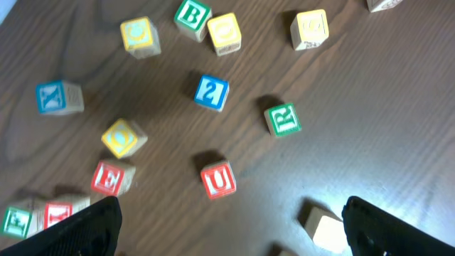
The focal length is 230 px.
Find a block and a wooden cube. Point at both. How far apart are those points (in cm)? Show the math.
Block: at (223, 25), depth ≈ 24.0 cm
Wooden cube: at (124, 138), depth ≈ 23.9 cm
Gap across the image ≈ 15.6 cm
Depth gap = 24.0 − 23.9 = 0.1 cm
Straight-line distance = √(gap across the image² + depth gap²) = √(15.6² + 0.1²) = 15.6 cm
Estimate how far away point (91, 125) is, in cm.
27.2
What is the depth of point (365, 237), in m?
0.080
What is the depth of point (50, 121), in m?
0.272
